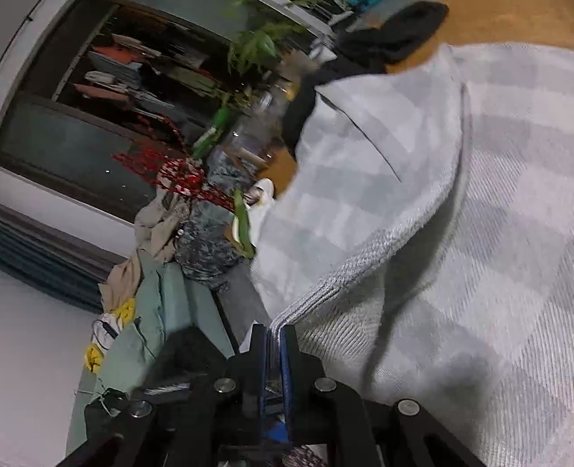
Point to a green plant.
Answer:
(253, 49)

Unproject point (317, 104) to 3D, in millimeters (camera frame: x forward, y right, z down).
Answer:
(454, 58, -237)

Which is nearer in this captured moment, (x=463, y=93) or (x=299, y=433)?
(x=299, y=433)

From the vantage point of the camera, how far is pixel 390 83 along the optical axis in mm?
312

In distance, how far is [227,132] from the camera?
0.637 m

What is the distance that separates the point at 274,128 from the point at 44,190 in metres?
2.834

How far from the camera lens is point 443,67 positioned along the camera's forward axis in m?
0.238

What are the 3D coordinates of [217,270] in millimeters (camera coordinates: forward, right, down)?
(1597, -421, 221)

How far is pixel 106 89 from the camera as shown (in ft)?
6.101

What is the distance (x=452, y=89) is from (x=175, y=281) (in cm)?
141.5

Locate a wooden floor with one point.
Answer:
(509, 9)

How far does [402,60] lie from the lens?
0.344 metres

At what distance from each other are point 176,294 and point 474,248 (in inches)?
50.37

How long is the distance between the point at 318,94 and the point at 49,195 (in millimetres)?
2983

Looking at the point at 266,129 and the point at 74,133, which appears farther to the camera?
the point at 74,133

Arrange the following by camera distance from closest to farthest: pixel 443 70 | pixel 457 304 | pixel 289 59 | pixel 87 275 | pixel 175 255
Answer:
pixel 457 304
pixel 443 70
pixel 289 59
pixel 175 255
pixel 87 275

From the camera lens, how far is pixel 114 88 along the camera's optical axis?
1885mm

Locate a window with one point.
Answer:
(90,97)

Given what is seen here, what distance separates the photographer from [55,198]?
2.044 meters

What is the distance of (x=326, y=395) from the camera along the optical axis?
0.238ft
